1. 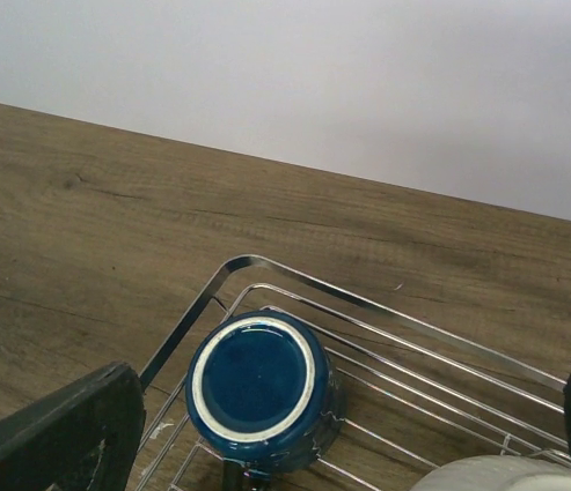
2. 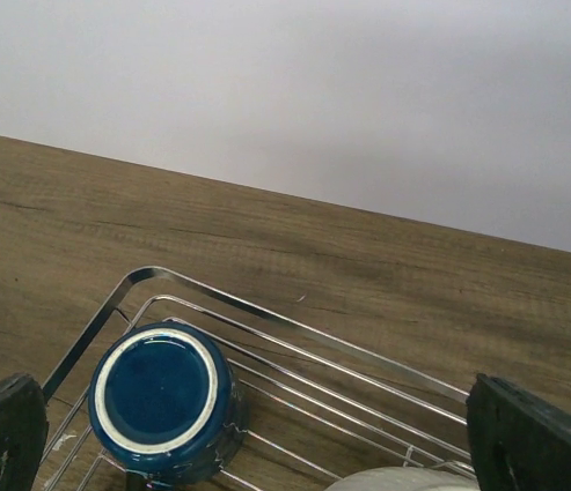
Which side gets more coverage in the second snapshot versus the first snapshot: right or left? Right
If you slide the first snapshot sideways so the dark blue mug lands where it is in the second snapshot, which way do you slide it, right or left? Left
